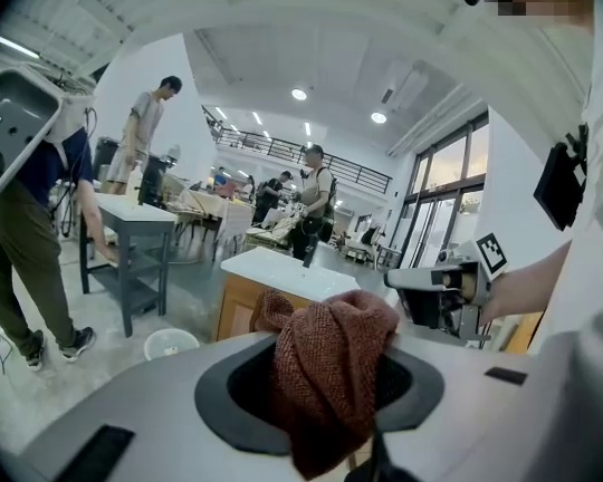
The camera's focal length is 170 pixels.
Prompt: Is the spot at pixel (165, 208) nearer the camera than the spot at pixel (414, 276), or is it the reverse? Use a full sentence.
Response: Between the spot at pixel (165, 208) and the spot at pixel (414, 276), the lens is nearest to the spot at pixel (414, 276).

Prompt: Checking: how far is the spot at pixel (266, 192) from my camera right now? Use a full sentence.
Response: Measured from the camera, the spot at pixel (266, 192) is 3.28 metres away.

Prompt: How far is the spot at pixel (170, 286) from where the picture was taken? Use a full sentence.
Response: Judging by eye, the spot at pixel (170, 286) is 1.04 metres from the camera.

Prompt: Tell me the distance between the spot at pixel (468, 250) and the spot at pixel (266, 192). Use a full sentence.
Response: The Euclidean distance from the spot at pixel (468, 250) to the spot at pixel (266, 192) measures 3.38 metres.

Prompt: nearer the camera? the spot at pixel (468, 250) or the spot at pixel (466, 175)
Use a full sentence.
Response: Looking at the spot at pixel (468, 250) and the spot at pixel (466, 175), the camera sits closer to the spot at pixel (468, 250).

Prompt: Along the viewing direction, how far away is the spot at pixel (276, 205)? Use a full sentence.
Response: The spot at pixel (276, 205) appears at a camera distance of 3.27 metres.

